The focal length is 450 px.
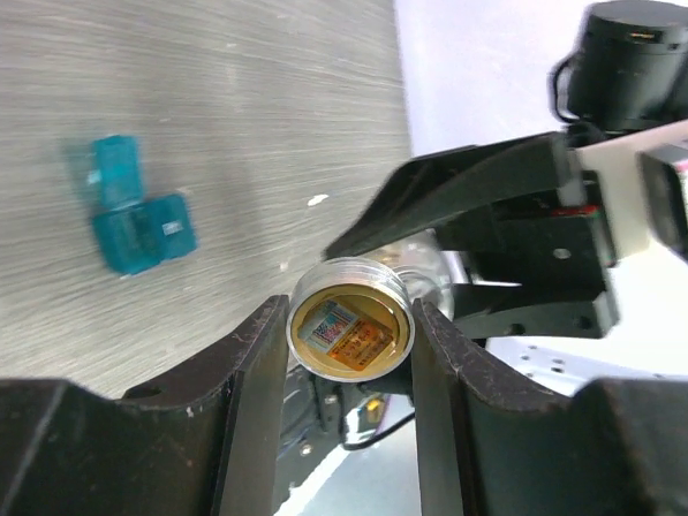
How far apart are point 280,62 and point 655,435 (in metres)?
0.450

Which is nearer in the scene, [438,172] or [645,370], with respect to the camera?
[438,172]

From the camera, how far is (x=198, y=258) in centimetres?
33.7

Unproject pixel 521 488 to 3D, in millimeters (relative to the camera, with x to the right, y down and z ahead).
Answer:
(23, 30, 57)

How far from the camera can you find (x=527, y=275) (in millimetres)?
238

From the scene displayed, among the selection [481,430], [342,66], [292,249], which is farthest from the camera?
[342,66]

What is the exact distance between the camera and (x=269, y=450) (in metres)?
0.116

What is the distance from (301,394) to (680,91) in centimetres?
36.9

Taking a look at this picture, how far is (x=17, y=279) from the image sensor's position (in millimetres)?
235

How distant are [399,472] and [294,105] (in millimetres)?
488

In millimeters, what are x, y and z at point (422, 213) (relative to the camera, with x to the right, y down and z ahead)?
(37, -21, 214)

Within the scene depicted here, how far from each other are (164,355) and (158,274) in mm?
55

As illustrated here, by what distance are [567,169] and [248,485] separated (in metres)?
0.169

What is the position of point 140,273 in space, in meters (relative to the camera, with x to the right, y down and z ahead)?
(-0.133, 0.010, 0.295)

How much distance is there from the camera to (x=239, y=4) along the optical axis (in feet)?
1.254

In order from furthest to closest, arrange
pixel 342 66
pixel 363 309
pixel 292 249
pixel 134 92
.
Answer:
pixel 342 66, pixel 292 249, pixel 134 92, pixel 363 309

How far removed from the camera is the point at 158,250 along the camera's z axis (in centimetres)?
28.5

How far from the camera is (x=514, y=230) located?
0.753 feet

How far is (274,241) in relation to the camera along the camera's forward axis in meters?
0.412

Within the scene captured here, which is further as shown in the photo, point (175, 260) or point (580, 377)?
point (580, 377)

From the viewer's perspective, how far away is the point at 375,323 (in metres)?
0.142

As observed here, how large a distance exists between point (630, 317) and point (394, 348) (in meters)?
0.640
